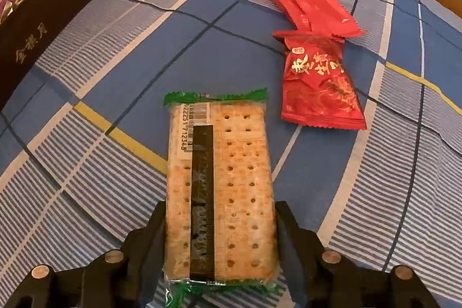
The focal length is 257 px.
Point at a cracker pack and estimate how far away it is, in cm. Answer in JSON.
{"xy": [220, 190], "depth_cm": 10.7}
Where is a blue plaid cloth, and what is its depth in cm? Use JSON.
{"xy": [435, 182], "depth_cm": 12.2}
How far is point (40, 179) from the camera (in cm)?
12.7
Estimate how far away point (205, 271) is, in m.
0.091
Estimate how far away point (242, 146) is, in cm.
11.6
